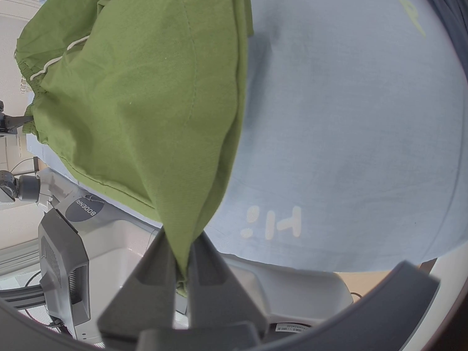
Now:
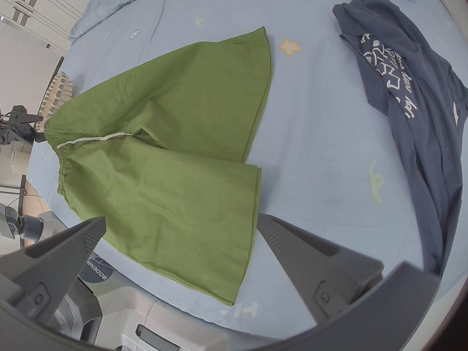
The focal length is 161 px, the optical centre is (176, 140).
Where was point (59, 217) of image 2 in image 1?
[53, 167]
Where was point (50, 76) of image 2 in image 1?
hidden
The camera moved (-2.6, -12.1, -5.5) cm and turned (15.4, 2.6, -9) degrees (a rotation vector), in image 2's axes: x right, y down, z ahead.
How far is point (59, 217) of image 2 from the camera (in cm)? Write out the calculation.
In image 1: (53, 167)
Lens distortion: too large to triangulate
Depth by eye ≈ 42.1 cm
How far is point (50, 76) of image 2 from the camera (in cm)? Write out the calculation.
In image 1: hidden, so can't triangulate
Depth by eye ≈ 286.6 cm
